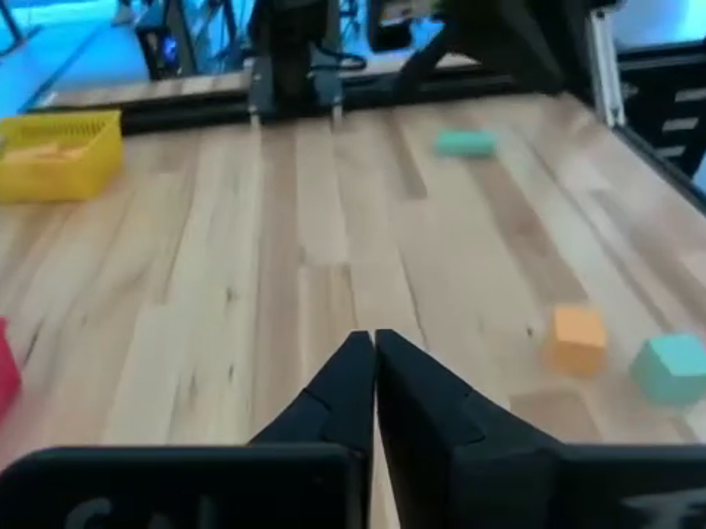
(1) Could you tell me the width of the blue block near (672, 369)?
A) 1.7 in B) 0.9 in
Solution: A) 1.7 in
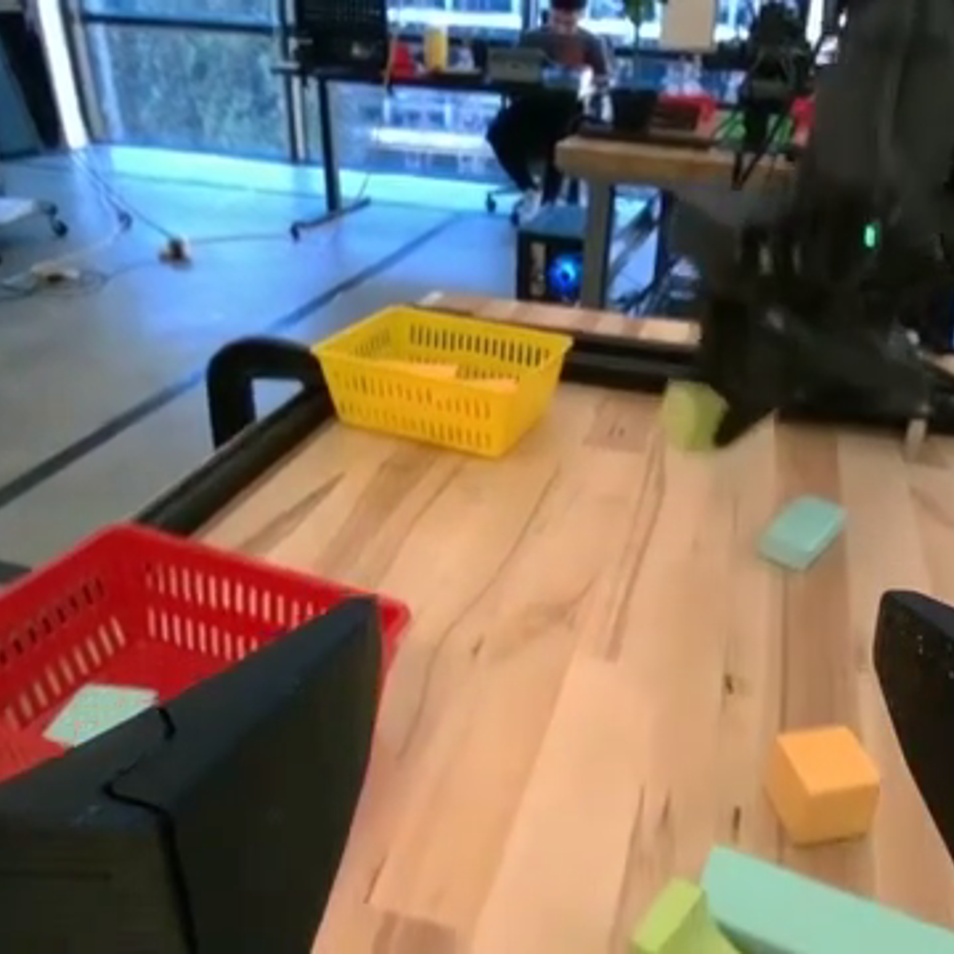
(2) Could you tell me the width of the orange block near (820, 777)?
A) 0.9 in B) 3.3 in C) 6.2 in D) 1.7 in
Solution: D) 1.7 in
